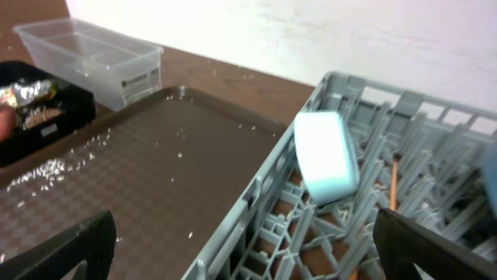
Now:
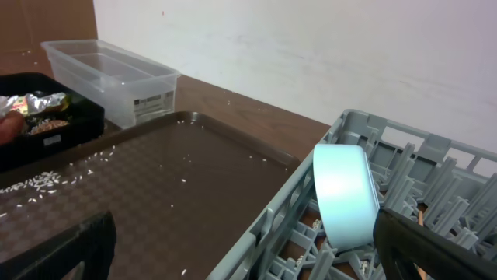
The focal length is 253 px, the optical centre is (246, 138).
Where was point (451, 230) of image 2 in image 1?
[419, 175]
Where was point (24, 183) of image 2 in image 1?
[33, 174]
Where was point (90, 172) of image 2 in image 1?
[91, 157]
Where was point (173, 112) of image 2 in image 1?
[161, 89]
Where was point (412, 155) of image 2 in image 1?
[389, 112]
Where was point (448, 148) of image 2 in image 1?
[421, 102]
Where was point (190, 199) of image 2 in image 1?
[188, 172]
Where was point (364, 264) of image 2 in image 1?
[344, 212]
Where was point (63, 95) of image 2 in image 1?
[49, 83]
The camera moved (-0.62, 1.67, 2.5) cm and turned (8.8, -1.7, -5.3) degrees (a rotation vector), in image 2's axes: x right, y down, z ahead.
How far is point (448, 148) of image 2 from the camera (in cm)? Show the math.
Match in image 1: (421, 102)
Lens distortion: small
Without the rotation = (421, 102) rotated by (-8.8, 1.7, 5.3) degrees = (432, 158)
Shift in x = 432 - 448 = -16 px
Pixels from centre = 432 - 246 = 186 px
Depth = (focal length × move right - pixels from centre × move ahead) / shift = (253 × (-0.62) - 186 × 2.5) / (-16) = (-156.86 - 465) / (-16) = -621.86 / (-16) = 38.9 cm
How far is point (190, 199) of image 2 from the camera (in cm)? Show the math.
Match in image 1: (188, 172)
Lens distortion: small
Without the rotation = (188, 172) rotated by (-8.8, 1.7, 5.3) degrees = (189, 207)
Shift in y = 207 - 199 = 8 px, too small to triangulate
Estimated depth ≈ 33.9 cm
